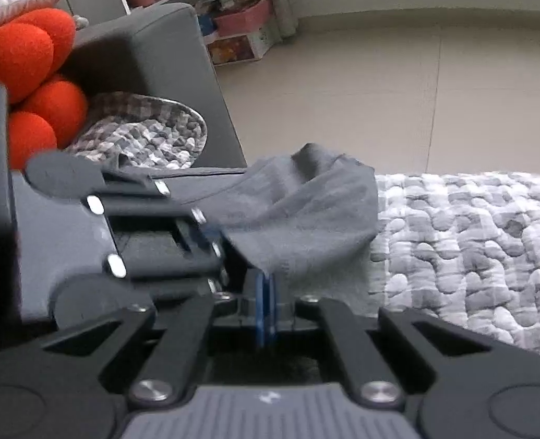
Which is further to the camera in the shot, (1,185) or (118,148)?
(118,148)

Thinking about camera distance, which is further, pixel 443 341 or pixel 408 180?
pixel 408 180

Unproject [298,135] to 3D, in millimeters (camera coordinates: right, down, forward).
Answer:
(92, -272, 1238)

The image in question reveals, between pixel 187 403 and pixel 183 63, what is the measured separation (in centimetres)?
68.8

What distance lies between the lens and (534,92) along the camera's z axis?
41.40 inches

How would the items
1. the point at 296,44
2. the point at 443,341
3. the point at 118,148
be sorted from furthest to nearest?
the point at 296,44
the point at 118,148
the point at 443,341

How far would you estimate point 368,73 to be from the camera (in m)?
1.427

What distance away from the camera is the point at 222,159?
79.4 cm

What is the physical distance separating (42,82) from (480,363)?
0.724m

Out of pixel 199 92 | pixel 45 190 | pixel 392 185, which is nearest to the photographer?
pixel 45 190

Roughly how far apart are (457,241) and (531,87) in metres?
1.239

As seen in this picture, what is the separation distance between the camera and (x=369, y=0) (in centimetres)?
171.3

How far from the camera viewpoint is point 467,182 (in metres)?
0.297

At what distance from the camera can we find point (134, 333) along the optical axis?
8.1 centimetres

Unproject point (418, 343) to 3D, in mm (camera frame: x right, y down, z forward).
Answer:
(31, 26, 74)

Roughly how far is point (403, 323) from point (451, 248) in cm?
18.3

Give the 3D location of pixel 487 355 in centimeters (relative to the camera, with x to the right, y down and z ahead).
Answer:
(4.4, 2.8, 6.7)

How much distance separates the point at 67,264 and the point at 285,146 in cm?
109.1

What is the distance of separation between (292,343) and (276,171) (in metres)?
0.276

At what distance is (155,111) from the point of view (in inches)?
24.24

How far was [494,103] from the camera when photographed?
107.1 cm

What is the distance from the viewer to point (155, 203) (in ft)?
0.716

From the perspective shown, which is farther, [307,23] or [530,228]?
[307,23]
